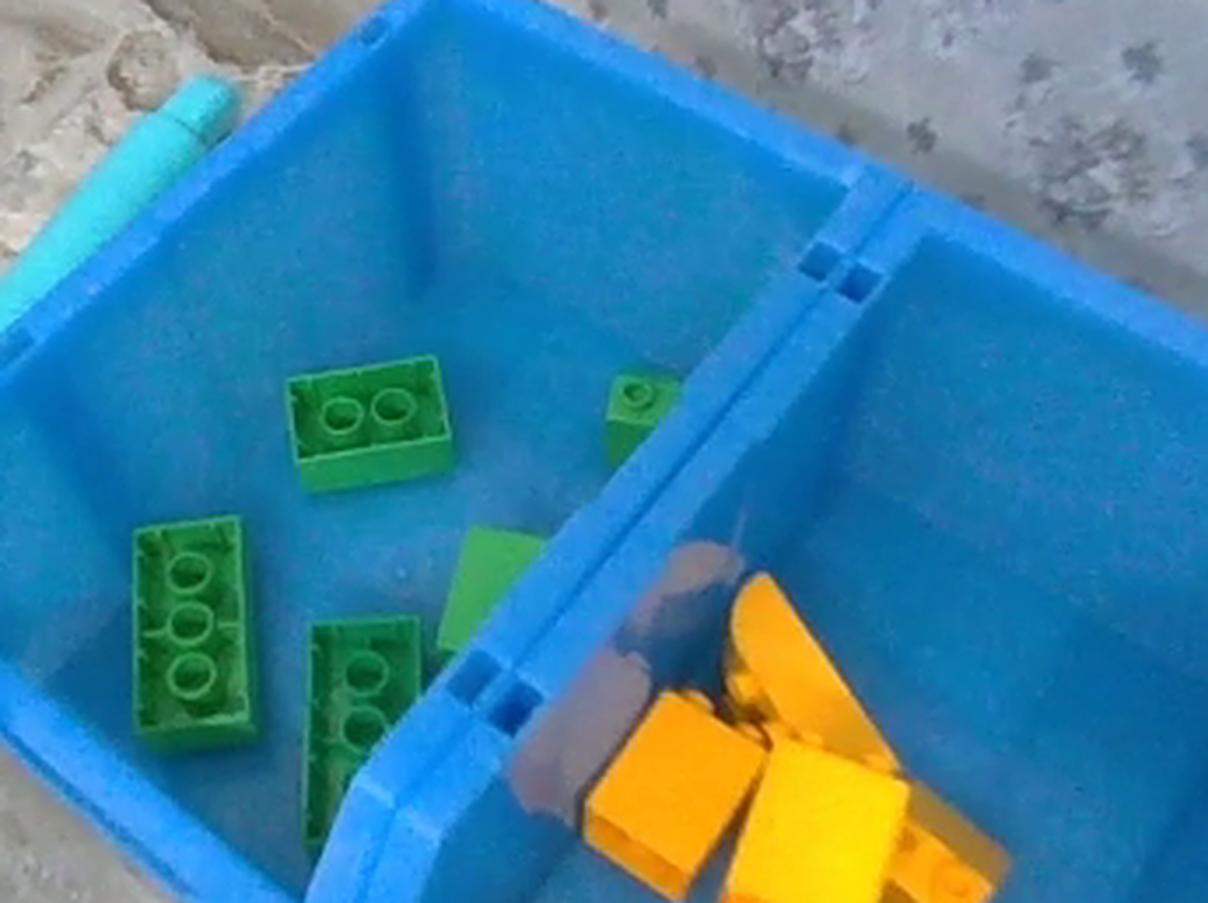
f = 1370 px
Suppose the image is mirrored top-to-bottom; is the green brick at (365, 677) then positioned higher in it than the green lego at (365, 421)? Yes
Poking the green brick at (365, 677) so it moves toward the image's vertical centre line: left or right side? Left
